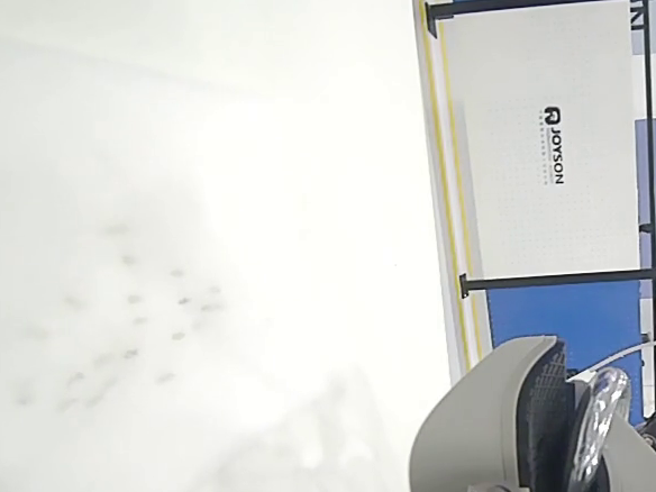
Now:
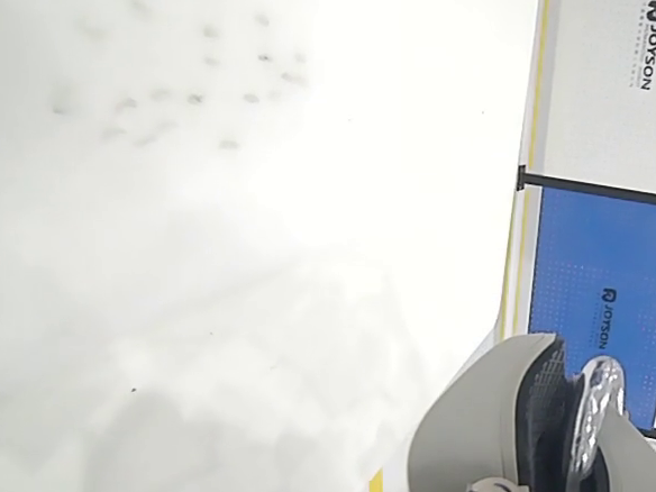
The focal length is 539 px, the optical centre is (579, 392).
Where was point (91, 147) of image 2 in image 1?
[52, 419]
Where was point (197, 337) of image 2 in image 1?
out of view
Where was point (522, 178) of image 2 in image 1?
[465, 285]
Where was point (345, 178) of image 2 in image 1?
[275, 366]
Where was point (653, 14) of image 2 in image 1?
[550, 118]
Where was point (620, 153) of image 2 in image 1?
[552, 243]
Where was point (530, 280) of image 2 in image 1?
hidden
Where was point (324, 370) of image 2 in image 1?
out of view
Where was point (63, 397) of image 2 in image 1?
out of view
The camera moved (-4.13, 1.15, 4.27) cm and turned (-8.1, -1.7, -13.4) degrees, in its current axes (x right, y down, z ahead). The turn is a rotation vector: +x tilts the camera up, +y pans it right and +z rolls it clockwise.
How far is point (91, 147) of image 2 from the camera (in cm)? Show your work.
Same point in image 1: (52, 419)
Lens distortion: too large to triangulate
Depth ≈ 15.7 cm
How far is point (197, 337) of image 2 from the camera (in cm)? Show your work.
Same point in image 1: out of view, so can't triangulate
Depth ≈ 22.4 cm
